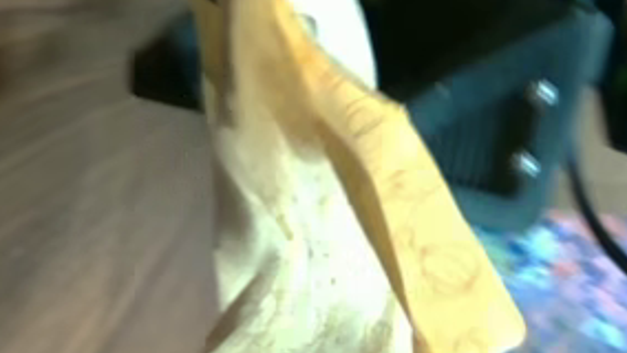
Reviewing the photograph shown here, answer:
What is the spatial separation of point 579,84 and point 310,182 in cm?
12.6

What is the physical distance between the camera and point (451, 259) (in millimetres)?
80

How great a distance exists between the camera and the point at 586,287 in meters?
1.016

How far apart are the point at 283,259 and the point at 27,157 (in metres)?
0.168

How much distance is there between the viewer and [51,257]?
0.248m

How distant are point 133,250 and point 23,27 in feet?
0.388

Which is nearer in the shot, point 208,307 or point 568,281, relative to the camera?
point 208,307

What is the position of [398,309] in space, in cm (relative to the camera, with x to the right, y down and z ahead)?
(0.9, 1.5, 8.1)

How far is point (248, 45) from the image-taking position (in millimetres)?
102

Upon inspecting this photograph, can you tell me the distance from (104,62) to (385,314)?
22.6cm

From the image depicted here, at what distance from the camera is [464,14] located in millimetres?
212

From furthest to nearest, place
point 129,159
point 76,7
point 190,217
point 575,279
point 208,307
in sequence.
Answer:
point 575,279 > point 208,307 > point 190,217 > point 129,159 > point 76,7

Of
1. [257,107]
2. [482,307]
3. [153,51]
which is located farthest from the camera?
[153,51]

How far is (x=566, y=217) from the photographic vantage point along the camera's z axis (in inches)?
39.44

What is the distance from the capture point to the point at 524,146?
0.198 m

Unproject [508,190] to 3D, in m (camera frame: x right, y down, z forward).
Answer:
(0.054, 0.004, 0.201)

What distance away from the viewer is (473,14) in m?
0.211

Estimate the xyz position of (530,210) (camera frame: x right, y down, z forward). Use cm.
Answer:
(6.0, 1.0, 20.3)

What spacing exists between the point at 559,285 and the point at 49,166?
2.978ft

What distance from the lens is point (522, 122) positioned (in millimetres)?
196

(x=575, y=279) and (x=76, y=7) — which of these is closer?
(x=76, y=7)

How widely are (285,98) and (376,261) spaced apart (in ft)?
0.087

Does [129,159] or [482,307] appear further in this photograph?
[129,159]
